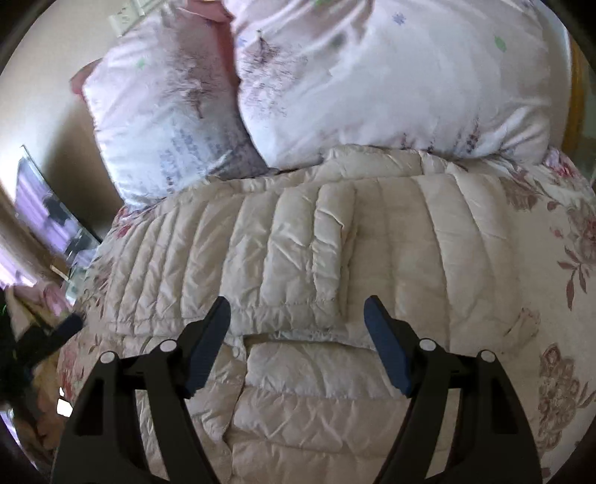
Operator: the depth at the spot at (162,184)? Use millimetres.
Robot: Approximately 384 mm.
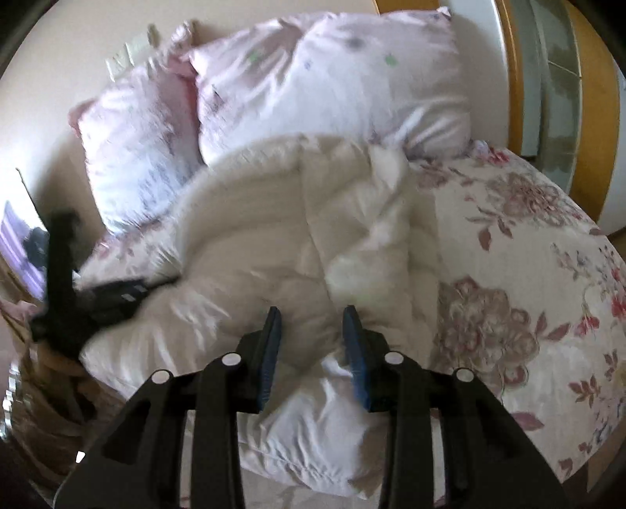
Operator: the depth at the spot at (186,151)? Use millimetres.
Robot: Approximately 417 mm.
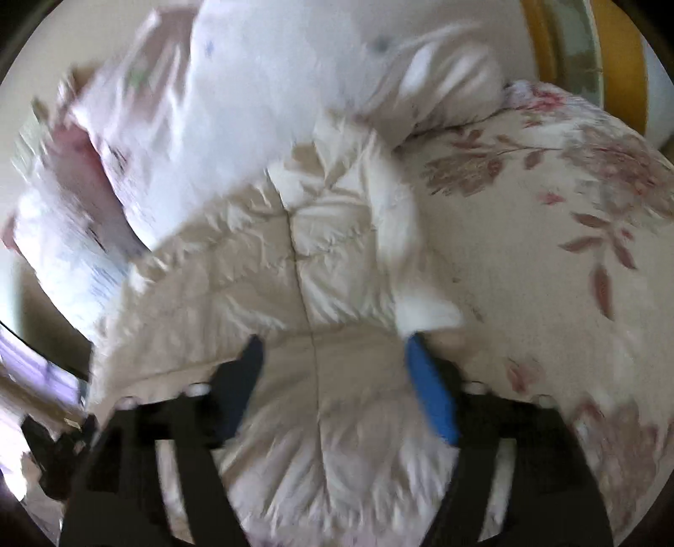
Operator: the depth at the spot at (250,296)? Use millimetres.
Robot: Approximately 161 mm.
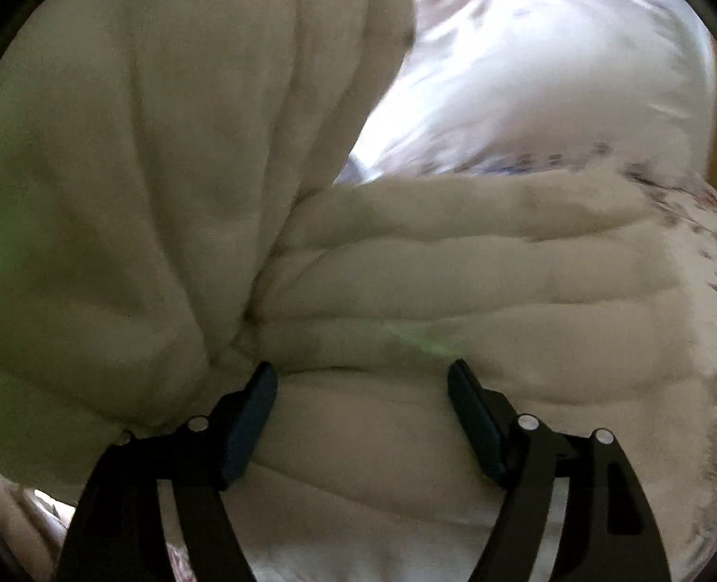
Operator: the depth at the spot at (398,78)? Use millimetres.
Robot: Approximately 249 mm.
